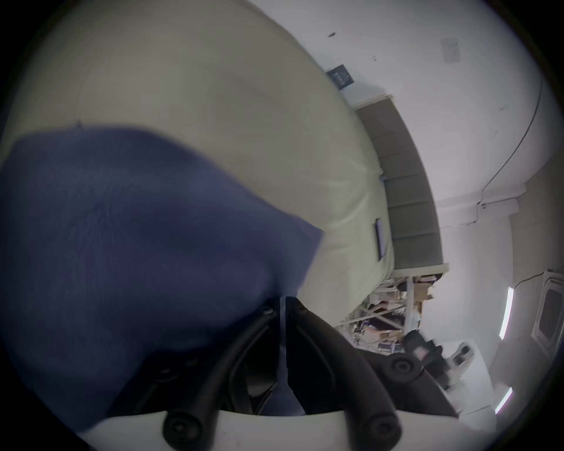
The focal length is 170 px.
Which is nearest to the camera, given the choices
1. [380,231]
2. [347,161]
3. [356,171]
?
[347,161]

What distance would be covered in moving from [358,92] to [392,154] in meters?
0.564

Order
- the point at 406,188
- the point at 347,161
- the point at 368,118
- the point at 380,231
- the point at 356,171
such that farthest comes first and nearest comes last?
the point at 368,118 → the point at 406,188 → the point at 380,231 → the point at 356,171 → the point at 347,161

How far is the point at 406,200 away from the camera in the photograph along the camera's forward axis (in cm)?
72.1

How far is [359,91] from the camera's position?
85.7 centimetres

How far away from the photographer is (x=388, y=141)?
2.606 ft

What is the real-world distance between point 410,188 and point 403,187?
42 mm

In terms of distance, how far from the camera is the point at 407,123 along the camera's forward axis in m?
1.058

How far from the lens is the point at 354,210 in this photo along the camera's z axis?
0.343m

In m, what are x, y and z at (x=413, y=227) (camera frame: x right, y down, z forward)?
(0.675, 0.009, 0.688)

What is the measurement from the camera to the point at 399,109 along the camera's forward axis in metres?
0.947

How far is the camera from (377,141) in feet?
2.757

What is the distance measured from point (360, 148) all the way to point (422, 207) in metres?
0.486

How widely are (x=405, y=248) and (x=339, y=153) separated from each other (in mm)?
687

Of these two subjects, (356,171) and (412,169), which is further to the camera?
(412,169)

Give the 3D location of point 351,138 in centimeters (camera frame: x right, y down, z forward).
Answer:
(22.5, -28.7, 46.5)

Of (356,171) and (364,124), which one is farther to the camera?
(364,124)

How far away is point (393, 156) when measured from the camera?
0.772 m

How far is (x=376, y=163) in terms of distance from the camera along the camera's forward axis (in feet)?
2.453

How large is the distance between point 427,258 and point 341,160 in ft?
2.430

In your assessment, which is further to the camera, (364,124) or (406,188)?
(364,124)

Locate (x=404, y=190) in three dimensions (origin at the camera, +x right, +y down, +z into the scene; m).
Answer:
(0.660, -0.192, 0.729)

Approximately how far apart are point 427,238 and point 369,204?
0.504m
